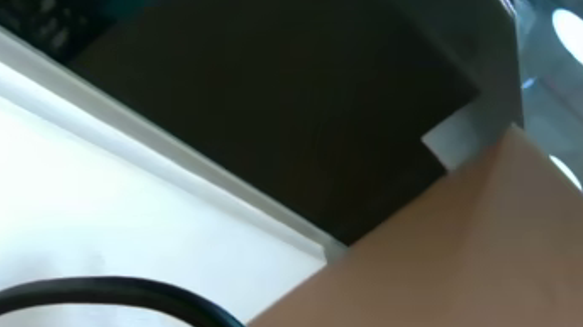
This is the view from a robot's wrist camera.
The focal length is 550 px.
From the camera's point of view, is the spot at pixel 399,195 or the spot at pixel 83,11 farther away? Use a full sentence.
Of the pair the spot at pixel 83,11 and the spot at pixel 399,195, the one farther out is the spot at pixel 399,195.

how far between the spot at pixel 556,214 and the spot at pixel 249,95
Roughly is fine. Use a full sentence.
The actual distance between the spot at pixel 556,214 and the spot at pixel 249,95 is close to 55 centimeters.

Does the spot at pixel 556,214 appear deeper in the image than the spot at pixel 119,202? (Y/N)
Y

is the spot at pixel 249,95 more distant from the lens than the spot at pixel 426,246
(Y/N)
N

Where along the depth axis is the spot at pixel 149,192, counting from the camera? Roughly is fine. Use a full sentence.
From the lens, the spot at pixel 149,192 is about 58 centimeters away.

